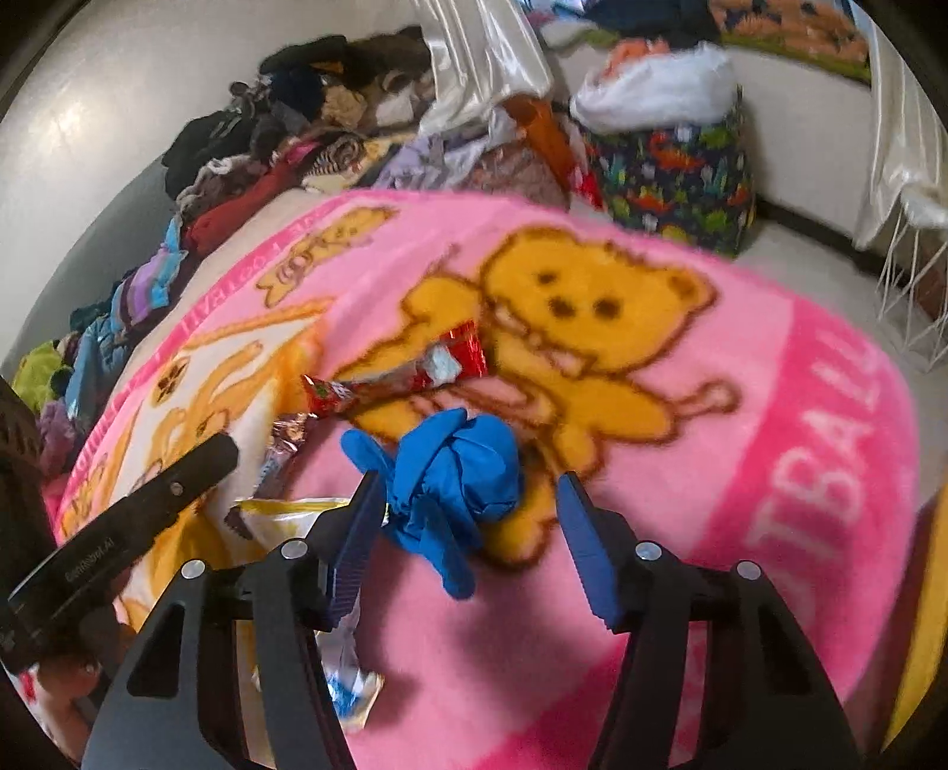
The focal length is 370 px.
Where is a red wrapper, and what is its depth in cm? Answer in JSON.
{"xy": [452, 359], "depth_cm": 19.8}
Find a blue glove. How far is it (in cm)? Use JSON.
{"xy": [452, 474], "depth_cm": 13.6}
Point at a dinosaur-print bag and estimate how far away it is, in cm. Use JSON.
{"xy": [682, 183], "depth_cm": 71.1}
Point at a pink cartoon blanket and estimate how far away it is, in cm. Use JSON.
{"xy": [716, 410], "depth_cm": 14.2}
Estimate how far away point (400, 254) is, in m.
0.291
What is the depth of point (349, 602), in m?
0.074
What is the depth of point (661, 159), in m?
0.695
